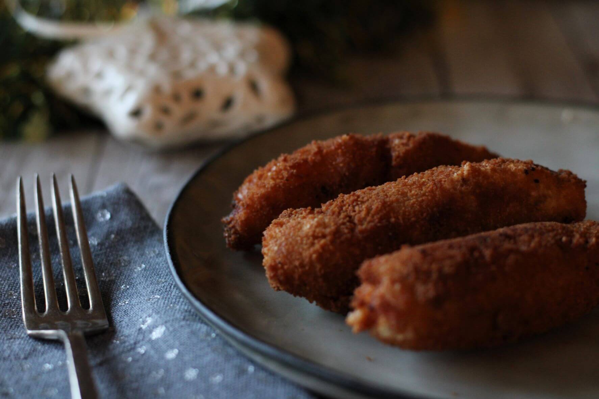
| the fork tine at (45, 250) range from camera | 28.5 cm. |
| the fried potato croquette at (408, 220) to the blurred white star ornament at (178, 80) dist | 17.5 cm. |
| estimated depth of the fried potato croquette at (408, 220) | 26.6 cm. |
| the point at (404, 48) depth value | 54.5 cm. |
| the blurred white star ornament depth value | 40.7 cm. |
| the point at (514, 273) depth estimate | 24.4 cm. |
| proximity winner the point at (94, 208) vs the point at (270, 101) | The point at (94, 208). |
